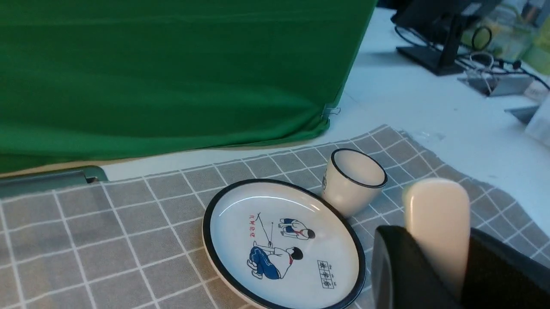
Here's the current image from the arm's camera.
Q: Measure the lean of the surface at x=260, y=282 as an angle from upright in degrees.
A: 87°
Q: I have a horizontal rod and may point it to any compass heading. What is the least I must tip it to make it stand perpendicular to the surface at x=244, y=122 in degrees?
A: 3°
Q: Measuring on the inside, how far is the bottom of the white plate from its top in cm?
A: 2.0 centimeters
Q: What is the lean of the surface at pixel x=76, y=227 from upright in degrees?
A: 89°
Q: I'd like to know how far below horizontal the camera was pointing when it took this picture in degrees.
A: 34°
